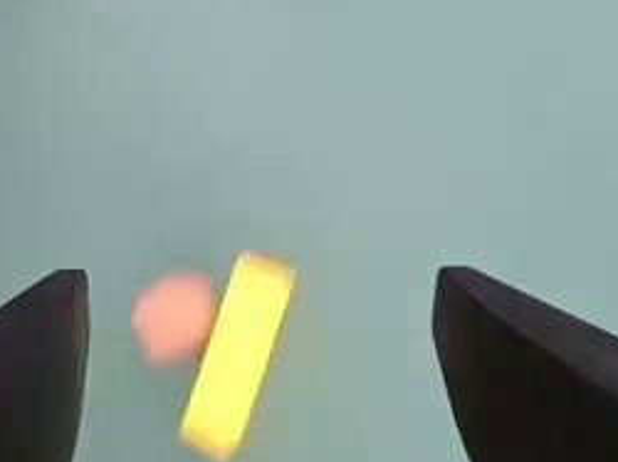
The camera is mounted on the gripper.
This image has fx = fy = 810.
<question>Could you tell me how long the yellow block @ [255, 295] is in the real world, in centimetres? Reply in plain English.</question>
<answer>Physically, the yellow block @ [255, 295] is about 10.2 cm in length.</answer>
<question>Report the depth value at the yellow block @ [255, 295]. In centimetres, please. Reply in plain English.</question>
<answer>The camera sees the yellow block @ [255, 295] at a depth of 40.1 cm.</answer>
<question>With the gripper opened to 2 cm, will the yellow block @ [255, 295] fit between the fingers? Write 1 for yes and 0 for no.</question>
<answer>0</answer>
